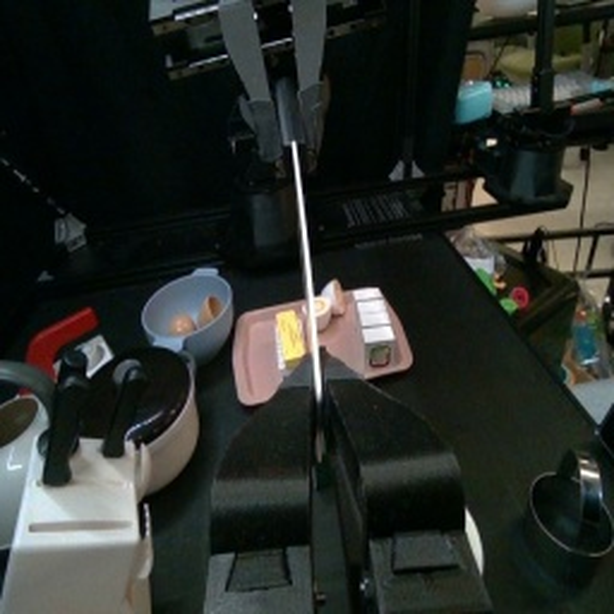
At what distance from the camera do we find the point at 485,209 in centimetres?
69.7

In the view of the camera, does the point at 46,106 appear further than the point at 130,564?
Yes

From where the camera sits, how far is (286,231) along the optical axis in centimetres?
64.1

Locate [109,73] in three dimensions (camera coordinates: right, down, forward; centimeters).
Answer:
(-37.0, -33.0, 69.2)

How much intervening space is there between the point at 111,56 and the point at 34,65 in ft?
0.442

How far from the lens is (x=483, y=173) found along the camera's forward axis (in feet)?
2.383

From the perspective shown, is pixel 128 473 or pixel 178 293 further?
pixel 178 293

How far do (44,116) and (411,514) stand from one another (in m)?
0.875

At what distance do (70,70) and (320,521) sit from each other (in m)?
0.737

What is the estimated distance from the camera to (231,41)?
0.190 meters

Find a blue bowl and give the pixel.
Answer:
(188, 308)

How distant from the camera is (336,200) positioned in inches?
31.02

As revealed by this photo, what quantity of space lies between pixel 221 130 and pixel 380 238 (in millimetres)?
353

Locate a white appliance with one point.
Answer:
(73,471)

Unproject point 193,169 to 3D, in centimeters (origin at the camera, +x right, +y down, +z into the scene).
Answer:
(-23.8, -21.8, 77.4)

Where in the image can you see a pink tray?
(324, 341)

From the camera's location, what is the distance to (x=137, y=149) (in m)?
0.749

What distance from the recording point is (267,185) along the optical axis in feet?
2.010

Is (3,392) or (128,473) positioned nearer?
(128,473)

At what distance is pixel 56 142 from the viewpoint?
28.59 inches

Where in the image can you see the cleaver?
(305, 253)
